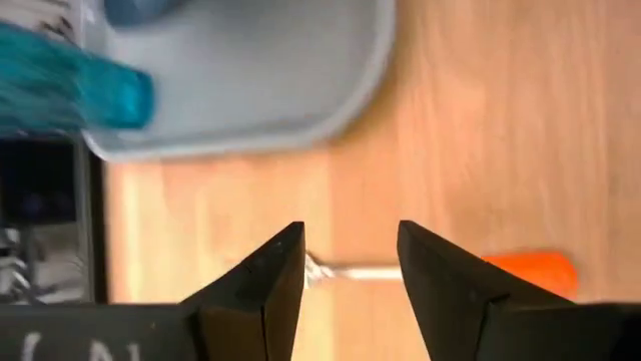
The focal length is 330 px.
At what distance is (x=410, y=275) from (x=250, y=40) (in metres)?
0.22

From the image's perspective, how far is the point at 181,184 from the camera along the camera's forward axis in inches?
11.70

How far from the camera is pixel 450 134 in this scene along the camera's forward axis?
6.92 inches

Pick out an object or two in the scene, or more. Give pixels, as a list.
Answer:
- fork (526, 271)

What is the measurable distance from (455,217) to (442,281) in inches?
4.36

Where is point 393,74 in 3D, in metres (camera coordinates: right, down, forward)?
(0.041, -0.064, 0.192)

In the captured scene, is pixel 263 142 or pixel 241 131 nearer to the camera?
pixel 263 142

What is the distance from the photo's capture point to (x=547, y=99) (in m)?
0.15

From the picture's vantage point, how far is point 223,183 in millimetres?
269

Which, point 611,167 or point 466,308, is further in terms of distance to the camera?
point 611,167

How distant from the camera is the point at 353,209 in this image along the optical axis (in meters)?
0.21

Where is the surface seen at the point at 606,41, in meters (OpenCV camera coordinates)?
(0.124, -0.062, 0.141)

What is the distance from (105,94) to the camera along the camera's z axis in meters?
0.28

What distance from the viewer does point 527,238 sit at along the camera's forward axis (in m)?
0.16

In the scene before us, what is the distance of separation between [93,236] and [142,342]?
0.40 meters

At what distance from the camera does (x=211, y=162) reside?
0.904 feet

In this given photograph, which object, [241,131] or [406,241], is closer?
[406,241]

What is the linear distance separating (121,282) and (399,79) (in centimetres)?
36.1
